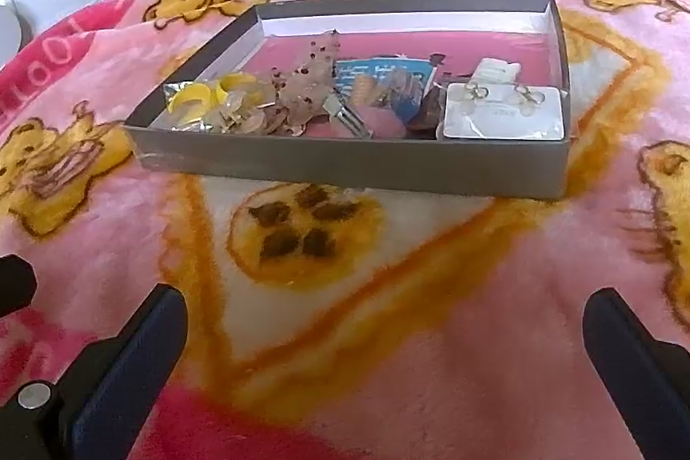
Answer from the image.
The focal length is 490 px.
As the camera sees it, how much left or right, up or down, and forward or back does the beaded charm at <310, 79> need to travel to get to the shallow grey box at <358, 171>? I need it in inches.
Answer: right: 1.3 in; down: 2.3 in; back: 1.3 in
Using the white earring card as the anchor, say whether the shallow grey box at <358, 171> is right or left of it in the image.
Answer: left
